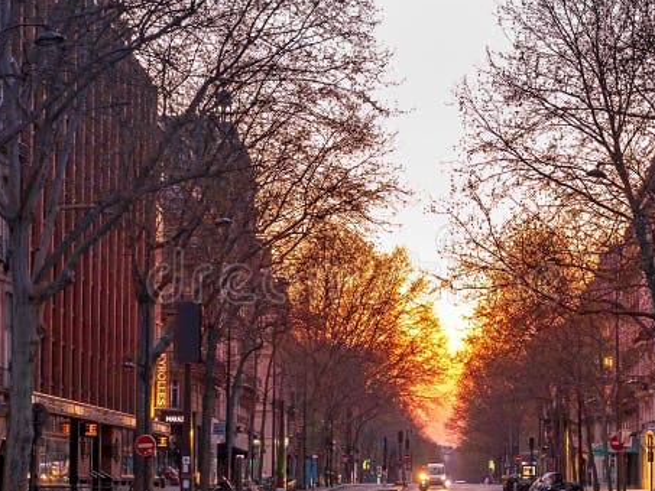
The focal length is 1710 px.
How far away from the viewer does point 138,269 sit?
52.4 meters

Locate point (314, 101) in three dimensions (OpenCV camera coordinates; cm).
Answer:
(-31, -342, 4068)

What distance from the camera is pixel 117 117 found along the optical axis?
44226mm

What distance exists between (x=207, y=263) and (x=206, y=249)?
1.78 meters

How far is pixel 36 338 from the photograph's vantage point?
39.6 metres

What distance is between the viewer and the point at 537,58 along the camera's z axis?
4235 cm

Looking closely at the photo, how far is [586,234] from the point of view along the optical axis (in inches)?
1757

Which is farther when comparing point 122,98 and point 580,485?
point 580,485

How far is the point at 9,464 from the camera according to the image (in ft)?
125

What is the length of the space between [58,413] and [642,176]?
3580 centimetres

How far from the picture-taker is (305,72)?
128 ft

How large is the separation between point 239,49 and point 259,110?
2573 millimetres

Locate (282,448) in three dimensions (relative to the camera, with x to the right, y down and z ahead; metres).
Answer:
(-2.09, 9.48, 79.66)

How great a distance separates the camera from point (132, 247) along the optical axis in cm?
5302

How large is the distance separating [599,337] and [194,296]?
23950 mm

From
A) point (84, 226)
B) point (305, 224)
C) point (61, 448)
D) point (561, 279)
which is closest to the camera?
point (84, 226)

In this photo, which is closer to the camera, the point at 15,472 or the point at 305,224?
the point at 15,472

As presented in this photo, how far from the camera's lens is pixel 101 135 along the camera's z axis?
56.8m

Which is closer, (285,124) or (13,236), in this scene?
(13,236)

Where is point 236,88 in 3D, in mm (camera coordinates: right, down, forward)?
(-2084, -3592, 39186)

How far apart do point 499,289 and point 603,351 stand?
3400 centimetres

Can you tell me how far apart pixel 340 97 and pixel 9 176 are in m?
7.91

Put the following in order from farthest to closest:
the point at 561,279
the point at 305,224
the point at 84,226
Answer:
1. the point at 305,224
2. the point at 561,279
3. the point at 84,226
